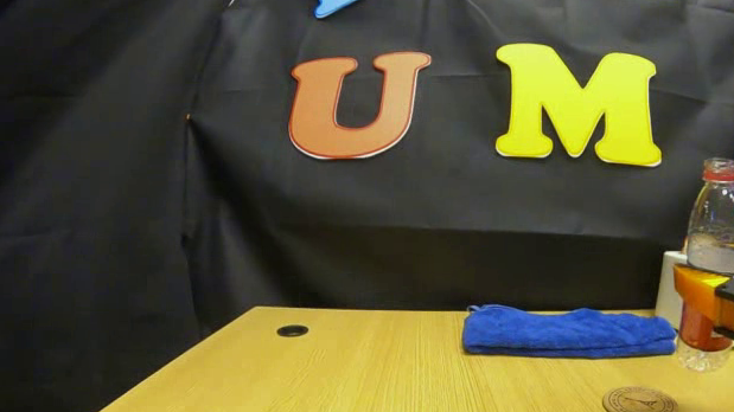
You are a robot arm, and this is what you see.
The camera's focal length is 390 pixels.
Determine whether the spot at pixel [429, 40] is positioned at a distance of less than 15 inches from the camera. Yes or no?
No.
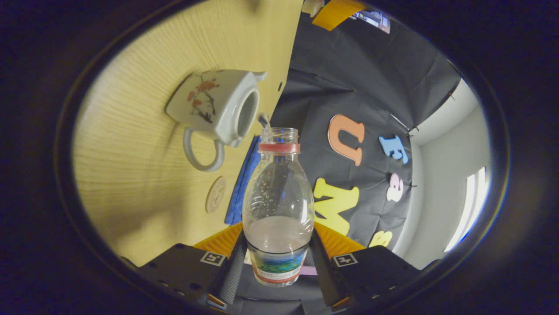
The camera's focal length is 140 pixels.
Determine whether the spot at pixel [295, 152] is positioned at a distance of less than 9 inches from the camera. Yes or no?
Yes.
